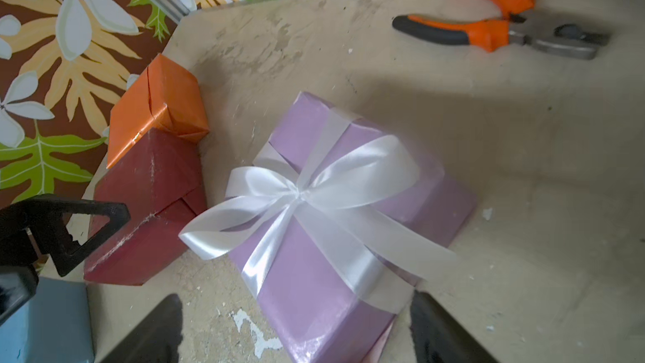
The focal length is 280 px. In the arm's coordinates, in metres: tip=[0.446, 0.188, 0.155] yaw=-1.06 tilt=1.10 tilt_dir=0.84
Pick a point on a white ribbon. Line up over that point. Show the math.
White ribbon: pixel (353, 234)
Where the gripper would land: (403, 322)
Offset right in the image ≈ 0.002 m
Offset up in the image ≈ 0.036 m
Image right, in the arm's axes = (cos(yaw), sin(yaw)) = (cos(-1.06), sin(-1.06)) = (0.489, -0.872)
Image up, in the arm's axes = (-sin(yaw), cos(yaw)) = (0.872, 0.489)
Move = offset right · image right + offset up · image up = 0.002 · (0.489, -0.872) + 0.036 · (0.872, 0.489) = (0.032, 0.016) m
Goal = tip + move = (0.446, 0.188) + (0.032, 0.016) = (0.478, 0.204) m
Length of the move = √(0.032² + 0.016²) = 0.036 m
Already lined up (within 0.02 m)? 0.036 ≥ 0.02, so no
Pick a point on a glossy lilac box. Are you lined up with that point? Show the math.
Glossy lilac box: pixel (328, 328)
Where the gripper would land: (403, 322)
Offset right in the image ≈ -0.022 m
Offset up in the image ≈ -0.005 m
Image right, in the arm's axes = (cos(yaw), sin(yaw)) = (cos(-1.06), sin(-1.06)) = (0.489, -0.872)
Image up, in the arm's axes = (-sin(yaw), cos(yaw)) = (0.872, 0.489)
Move = offset right · image right + offset up · image up = -0.022 · (0.489, -0.872) + (-0.005) · (0.872, 0.489) = (-0.015, 0.017) m
Goal = tip + move = (0.446, 0.188) + (-0.015, 0.017) = (0.431, 0.205) m
Length of the move = √((-0.015)² + 0.017²) = 0.023 m
Lined up (within 0.02 m)? 0.023 ≥ 0.02, so no
